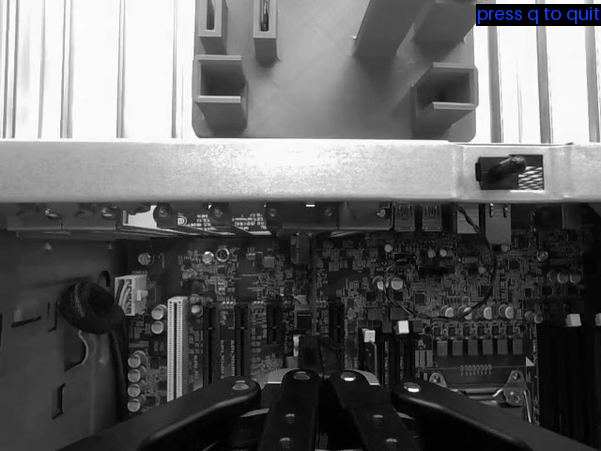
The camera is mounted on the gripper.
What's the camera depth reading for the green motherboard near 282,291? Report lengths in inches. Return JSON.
{"estimate_in": 9.7}
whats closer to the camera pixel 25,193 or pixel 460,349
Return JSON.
{"estimate": "pixel 25,193"}
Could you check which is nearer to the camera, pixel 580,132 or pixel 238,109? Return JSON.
{"estimate": "pixel 238,109"}
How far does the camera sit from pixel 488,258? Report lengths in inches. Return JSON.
{"estimate_in": 9.9}
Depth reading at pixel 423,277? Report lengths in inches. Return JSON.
{"estimate_in": 9.8}
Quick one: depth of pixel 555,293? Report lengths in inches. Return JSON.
{"estimate_in": 10.0}
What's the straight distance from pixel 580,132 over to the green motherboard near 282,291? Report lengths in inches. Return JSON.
{"estimate_in": 10.2}
